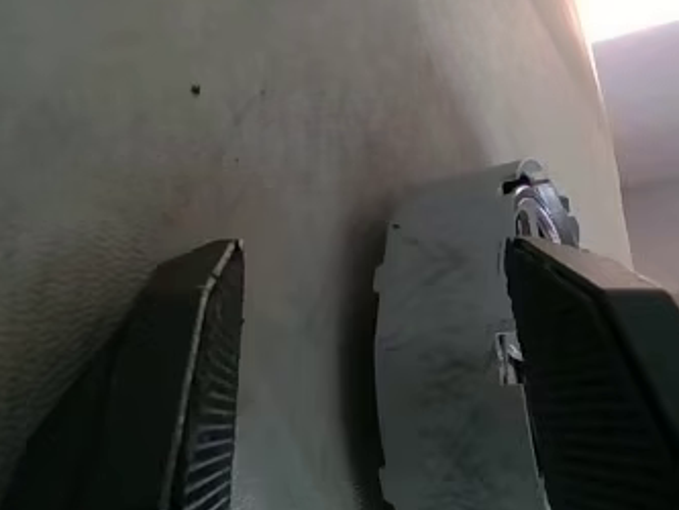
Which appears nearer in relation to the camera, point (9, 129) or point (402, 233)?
point (9, 129)

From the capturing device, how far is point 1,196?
82 mm

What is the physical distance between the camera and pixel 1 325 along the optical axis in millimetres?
80

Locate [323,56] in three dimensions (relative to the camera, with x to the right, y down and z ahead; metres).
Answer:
(-0.003, -0.041, 0.164)

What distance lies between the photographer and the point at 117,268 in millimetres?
96

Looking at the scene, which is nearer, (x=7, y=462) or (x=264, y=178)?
(x=7, y=462)

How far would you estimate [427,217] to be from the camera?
0.166 metres

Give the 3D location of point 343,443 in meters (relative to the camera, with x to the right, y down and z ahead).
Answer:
(0.001, 0.033, 0.146)

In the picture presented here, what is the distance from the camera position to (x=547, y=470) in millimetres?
95

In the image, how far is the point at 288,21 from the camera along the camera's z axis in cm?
15.1

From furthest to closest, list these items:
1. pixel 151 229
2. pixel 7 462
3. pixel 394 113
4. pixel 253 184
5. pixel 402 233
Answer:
pixel 394 113 > pixel 402 233 > pixel 253 184 > pixel 151 229 > pixel 7 462

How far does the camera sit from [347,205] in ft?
0.536

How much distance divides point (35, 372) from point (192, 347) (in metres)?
0.019

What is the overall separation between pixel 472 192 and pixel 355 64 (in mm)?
40

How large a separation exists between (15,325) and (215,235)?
0.040 m

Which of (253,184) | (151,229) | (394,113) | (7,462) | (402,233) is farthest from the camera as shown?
(394,113)

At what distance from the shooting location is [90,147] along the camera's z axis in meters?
0.096

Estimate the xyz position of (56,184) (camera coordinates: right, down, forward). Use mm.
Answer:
(-32, -8, 90)

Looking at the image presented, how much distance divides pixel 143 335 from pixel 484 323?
7.5 cm

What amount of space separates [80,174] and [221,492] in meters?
0.039

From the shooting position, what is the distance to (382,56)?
0.201m

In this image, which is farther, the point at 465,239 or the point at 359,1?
the point at 359,1
